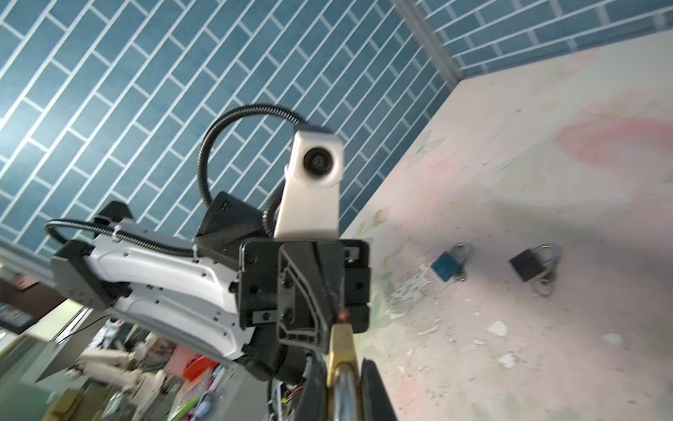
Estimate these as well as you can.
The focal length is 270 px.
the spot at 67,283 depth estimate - 33.4 centimetres
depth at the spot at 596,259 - 28.8 centimetres
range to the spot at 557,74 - 49.6 centimetres
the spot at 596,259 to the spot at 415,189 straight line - 36.3 centimetres
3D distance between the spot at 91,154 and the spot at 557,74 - 95.8 centimetres
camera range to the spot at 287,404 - 50.8 centimetres
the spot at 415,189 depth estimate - 62.5 centimetres
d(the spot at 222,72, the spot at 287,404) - 68.0 centimetres
